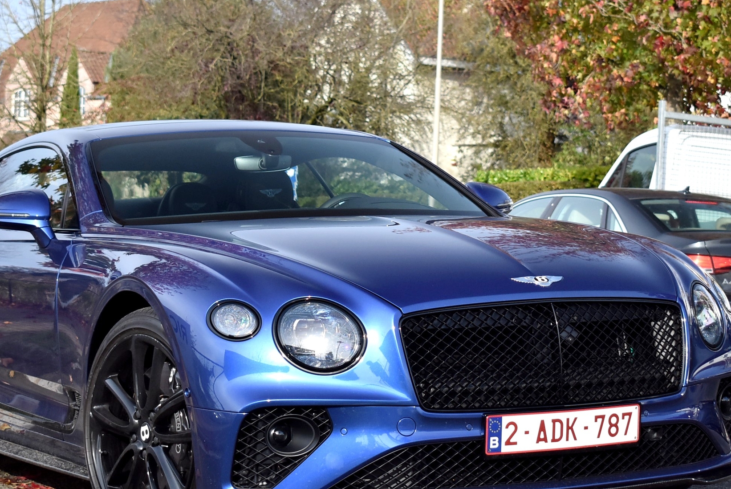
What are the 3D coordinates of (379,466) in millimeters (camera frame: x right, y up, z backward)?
(43, -671, -4075)

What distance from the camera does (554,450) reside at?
4.22m

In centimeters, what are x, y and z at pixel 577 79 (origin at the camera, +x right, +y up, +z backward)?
(334, 260, -2121)

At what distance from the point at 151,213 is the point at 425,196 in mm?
1231

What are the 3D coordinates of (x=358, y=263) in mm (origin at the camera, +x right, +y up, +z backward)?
(-24, -61, -4311)

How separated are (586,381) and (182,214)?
5.89ft

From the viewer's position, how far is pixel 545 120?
40225 millimetres

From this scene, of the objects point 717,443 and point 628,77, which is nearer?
point 717,443

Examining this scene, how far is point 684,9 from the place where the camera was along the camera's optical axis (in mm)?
19103

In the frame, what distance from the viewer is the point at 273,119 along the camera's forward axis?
3470cm

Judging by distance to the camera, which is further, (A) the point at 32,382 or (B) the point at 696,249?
(B) the point at 696,249

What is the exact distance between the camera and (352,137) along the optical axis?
620cm

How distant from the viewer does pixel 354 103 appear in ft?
113

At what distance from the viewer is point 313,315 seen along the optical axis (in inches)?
161

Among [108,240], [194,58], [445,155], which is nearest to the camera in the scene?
[108,240]

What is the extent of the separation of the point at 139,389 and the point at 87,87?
70223mm

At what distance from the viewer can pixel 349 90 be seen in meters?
34.4

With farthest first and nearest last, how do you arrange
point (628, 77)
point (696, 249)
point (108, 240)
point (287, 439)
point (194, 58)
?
point (194, 58) → point (628, 77) → point (696, 249) → point (108, 240) → point (287, 439)

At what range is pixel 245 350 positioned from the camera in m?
4.05

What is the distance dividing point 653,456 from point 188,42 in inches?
1175

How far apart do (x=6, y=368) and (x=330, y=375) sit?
2007 mm

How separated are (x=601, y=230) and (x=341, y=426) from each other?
1765 mm

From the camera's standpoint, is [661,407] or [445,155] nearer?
[661,407]
